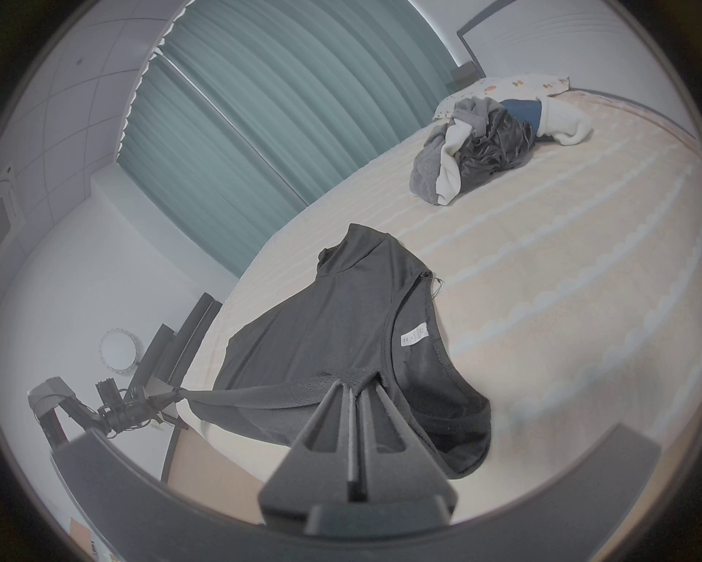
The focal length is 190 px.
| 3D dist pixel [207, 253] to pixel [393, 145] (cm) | 265.5 |
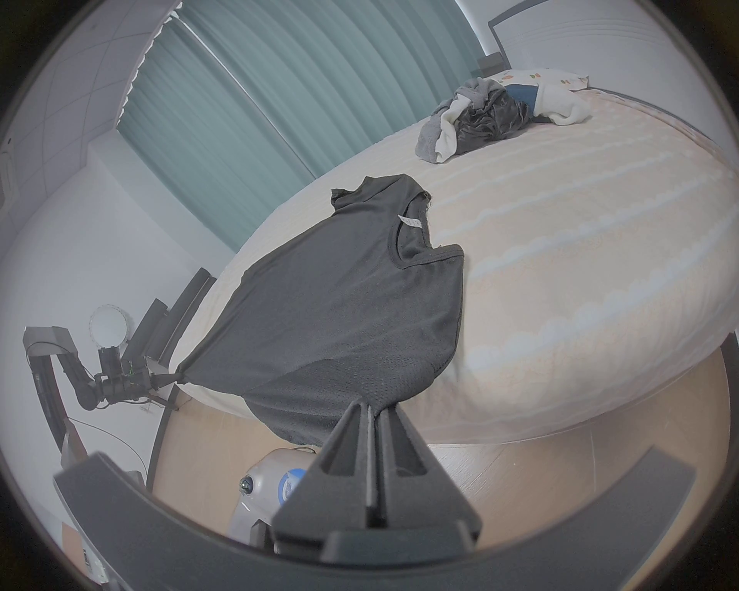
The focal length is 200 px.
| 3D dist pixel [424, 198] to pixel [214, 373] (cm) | 49.1 |
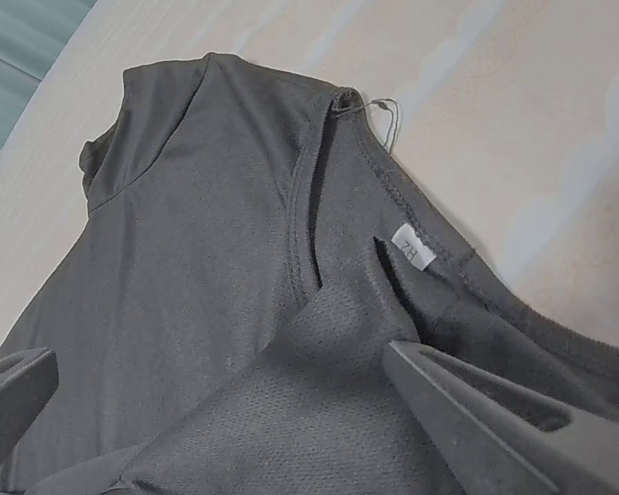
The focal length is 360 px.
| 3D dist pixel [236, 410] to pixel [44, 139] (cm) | 70.7 |
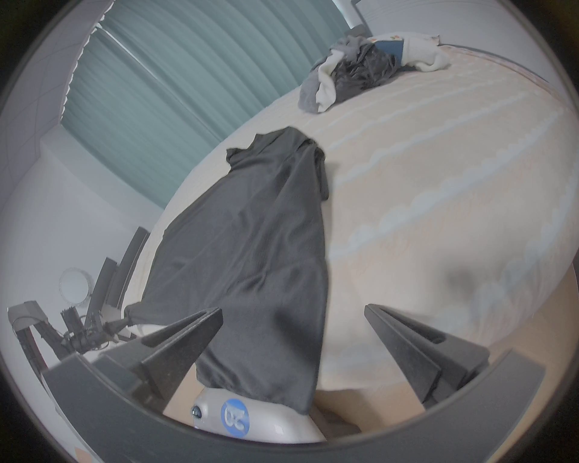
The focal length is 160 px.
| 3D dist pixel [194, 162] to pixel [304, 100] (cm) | 189.7 |
